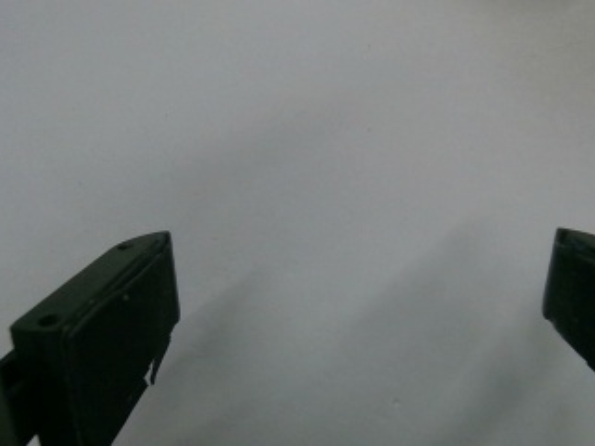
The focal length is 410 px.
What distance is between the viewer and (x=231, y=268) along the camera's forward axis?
0.123m

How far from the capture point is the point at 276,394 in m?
0.105

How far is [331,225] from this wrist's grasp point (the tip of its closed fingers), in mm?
18

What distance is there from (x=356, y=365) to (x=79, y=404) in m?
0.069

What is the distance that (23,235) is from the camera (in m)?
0.131

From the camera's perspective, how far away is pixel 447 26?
0.177m

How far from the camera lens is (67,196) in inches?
5.44

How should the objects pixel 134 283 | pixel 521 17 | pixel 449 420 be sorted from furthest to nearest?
1. pixel 521 17
2. pixel 449 420
3. pixel 134 283

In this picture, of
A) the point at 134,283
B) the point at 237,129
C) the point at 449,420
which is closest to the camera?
the point at 134,283

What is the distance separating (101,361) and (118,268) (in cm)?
1.6

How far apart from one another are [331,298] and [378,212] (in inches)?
1.30

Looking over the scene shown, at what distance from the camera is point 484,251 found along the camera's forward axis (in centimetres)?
12.2

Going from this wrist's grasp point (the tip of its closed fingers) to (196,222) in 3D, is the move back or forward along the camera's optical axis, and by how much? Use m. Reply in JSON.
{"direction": "forward", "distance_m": 0.019}

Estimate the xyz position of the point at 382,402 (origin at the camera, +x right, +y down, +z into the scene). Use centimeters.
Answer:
(2.2, 4.6, 10.3)

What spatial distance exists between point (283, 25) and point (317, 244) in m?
0.110

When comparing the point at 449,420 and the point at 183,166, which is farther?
the point at 183,166

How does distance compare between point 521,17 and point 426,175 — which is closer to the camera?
point 426,175

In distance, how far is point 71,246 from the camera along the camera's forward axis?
12.9cm

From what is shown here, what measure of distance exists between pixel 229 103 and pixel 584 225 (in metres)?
0.132

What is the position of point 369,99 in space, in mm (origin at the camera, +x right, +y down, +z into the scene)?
(28, -48, 156)

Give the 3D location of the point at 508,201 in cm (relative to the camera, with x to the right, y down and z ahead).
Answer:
(7.1, -0.7, 13.1)

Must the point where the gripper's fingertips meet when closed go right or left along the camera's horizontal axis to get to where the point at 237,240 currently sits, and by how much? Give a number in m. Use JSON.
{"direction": "left", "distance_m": 0.034}

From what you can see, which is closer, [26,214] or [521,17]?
[26,214]

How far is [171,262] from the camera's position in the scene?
0.088 metres

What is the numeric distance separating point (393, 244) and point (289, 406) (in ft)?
0.183

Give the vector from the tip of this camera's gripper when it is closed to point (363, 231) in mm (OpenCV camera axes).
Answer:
(6, -5, 15)

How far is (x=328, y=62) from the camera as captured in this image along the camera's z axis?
167 millimetres
